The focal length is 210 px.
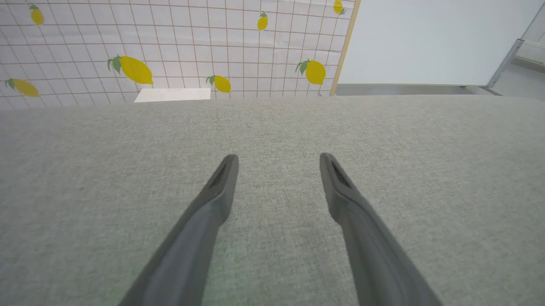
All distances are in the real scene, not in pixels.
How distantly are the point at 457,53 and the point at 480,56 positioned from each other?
0.621 ft

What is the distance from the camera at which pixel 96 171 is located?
0.426ft

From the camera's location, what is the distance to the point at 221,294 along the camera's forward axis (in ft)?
0.273

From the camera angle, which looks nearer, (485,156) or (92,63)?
(485,156)

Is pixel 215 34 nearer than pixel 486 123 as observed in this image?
No

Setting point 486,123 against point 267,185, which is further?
point 486,123

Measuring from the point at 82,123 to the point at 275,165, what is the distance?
0.170m

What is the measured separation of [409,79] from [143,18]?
47.88 inches

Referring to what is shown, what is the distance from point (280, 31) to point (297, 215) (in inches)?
26.17

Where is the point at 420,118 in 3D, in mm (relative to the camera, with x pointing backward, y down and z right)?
(-231, -30, 166)

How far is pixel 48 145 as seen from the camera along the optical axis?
0.147 metres

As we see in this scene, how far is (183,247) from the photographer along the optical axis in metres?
0.062

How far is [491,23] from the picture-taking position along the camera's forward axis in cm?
98.6

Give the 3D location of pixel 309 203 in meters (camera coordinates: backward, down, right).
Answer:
(-0.123, 0.034, 0.022)

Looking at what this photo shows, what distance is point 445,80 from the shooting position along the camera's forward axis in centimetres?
116.1

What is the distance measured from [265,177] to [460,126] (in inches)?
9.23

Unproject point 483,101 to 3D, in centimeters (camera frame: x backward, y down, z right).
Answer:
(-30.0, -6.6, 31.8)

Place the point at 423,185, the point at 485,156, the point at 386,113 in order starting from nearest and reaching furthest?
the point at 423,185 < the point at 485,156 < the point at 386,113

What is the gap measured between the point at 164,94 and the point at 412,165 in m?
0.704

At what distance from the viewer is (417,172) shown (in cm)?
15.3

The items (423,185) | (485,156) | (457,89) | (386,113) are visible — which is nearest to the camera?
(423,185)

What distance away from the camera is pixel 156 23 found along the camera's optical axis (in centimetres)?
56.9

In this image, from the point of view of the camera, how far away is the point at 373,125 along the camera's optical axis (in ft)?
0.695
